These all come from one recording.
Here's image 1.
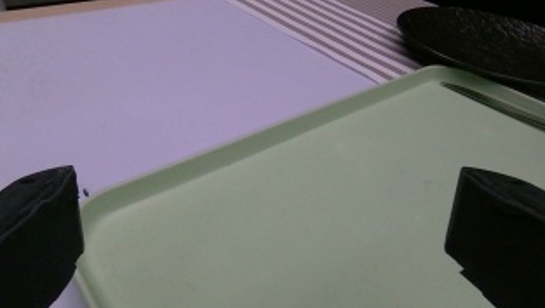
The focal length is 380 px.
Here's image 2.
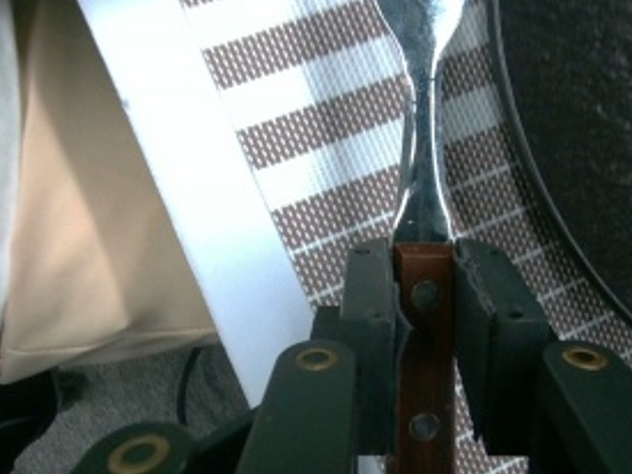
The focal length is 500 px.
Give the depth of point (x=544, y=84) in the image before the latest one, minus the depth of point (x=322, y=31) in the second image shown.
22.6 centimeters
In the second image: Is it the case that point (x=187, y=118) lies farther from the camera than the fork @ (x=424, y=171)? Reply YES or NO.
YES
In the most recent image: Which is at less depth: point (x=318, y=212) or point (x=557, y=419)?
point (x=557, y=419)
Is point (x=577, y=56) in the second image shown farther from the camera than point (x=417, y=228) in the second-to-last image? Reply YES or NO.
NO
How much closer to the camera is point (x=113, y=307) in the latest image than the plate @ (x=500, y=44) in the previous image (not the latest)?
23.4 centimeters
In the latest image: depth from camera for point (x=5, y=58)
21.9 centimeters
